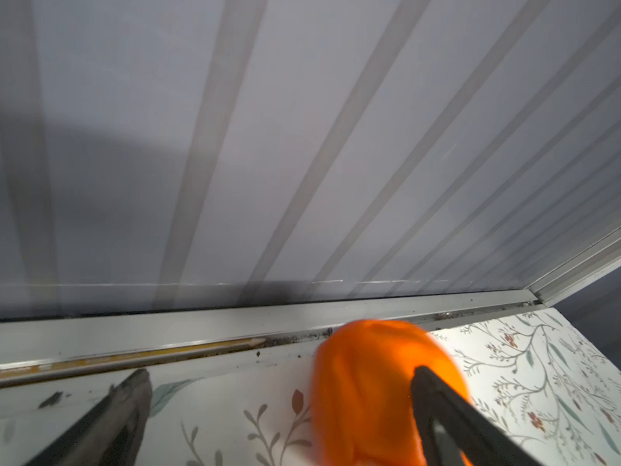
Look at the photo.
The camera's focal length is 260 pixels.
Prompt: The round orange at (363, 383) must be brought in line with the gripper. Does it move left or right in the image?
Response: left

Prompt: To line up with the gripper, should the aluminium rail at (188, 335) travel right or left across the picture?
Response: right

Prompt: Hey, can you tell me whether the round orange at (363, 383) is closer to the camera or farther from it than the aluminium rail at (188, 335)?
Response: closer

